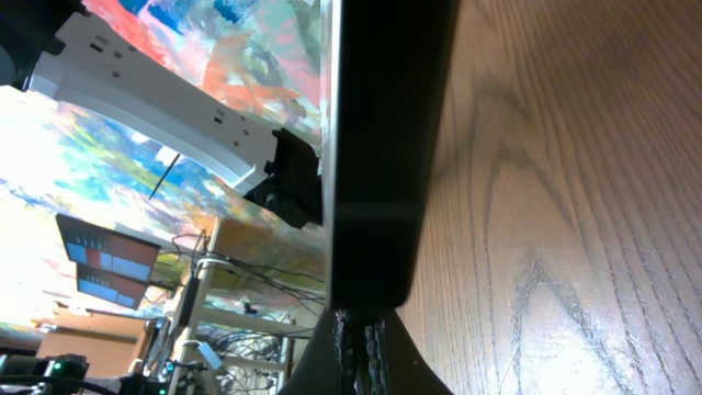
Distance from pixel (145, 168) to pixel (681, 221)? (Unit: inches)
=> About 59.6 inches
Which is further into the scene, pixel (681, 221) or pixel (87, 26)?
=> Pixel (87, 26)
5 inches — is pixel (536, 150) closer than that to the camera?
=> No
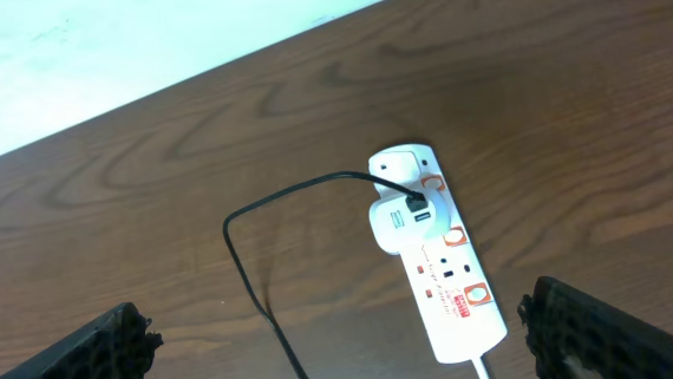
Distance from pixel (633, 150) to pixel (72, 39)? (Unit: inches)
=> About 23.3 inches
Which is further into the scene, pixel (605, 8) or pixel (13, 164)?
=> Pixel (13, 164)
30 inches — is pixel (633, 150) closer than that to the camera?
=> Yes
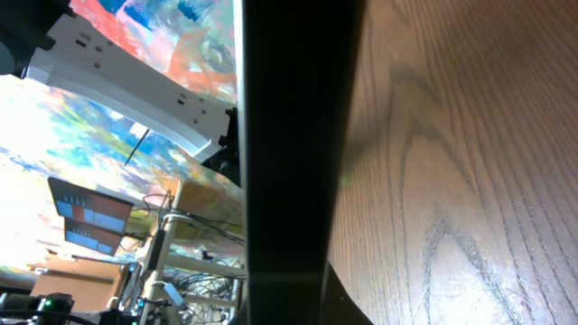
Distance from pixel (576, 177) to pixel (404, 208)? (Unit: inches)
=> About 5.3 inches
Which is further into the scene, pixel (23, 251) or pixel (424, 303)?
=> Pixel (23, 251)
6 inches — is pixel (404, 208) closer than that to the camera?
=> No
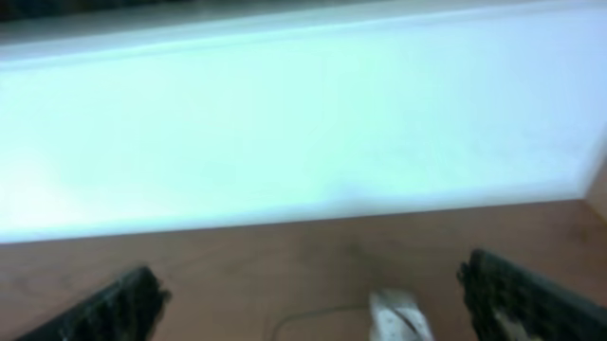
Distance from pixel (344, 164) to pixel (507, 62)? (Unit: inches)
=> About 11.2 inches
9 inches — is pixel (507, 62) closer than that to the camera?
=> No
